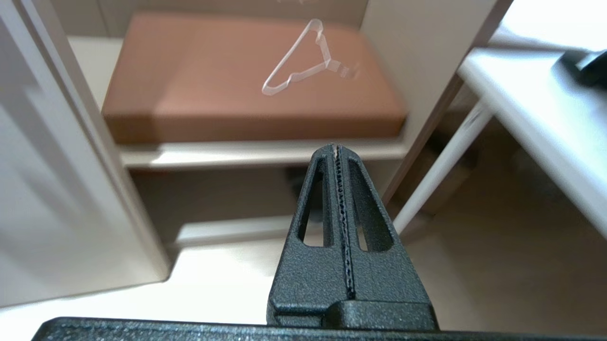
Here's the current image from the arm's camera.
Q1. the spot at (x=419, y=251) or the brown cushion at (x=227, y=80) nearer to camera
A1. brown cushion at (x=227, y=80)

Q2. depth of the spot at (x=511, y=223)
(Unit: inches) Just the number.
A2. 48.7

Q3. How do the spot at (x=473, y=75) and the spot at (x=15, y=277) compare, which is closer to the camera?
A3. spot at (x=473, y=75)

